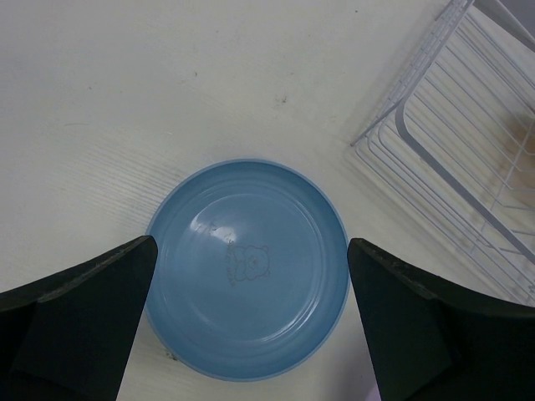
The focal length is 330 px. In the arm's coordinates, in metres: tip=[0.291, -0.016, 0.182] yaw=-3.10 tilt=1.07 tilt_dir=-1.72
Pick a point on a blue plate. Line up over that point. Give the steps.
Blue plate: pixel (247, 294)
Going straight down, the gripper lands at: (200, 249)
Error right in the image ≈ 0.046 m
Error up in the image ≈ -0.041 m
Image right, in the arm's axes = (cos(yaw), sin(yaw)) = (cos(-3.10), sin(-3.10)) = (-0.999, -0.042)
Image up, in the arm's axes = (-sin(yaw), cos(yaw)) = (0.042, -0.999)
Move = error right × image right + error up × image up = 0.046 × (-0.999, -0.042) + (-0.041) × (0.042, -0.999) = (-0.048, 0.039) m
New position = tip + move = (0.291, -0.016) + (-0.048, 0.039) = (0.243, 0.023) m
Length of the move = √((-0.048)² + 0.039²) = 0.062 m
Lined up to begin with (within 0.02 m)? 0.062 ≥ 0.02, so no
